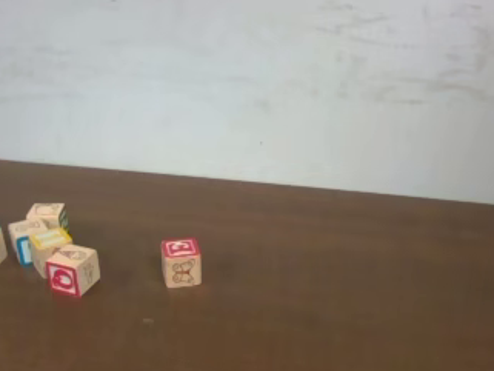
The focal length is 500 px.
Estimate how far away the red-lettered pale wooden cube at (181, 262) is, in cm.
41.7
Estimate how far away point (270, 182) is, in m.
0.63
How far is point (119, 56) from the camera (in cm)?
58.4
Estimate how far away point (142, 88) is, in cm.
59.9
